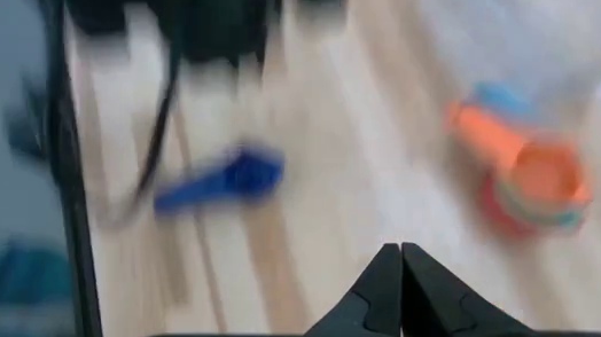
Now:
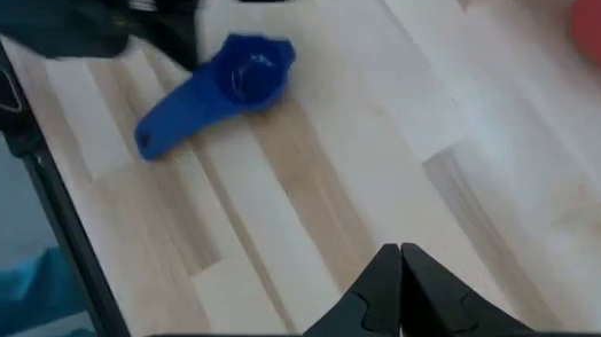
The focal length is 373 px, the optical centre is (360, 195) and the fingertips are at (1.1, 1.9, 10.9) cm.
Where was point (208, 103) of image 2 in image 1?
[214, 184]
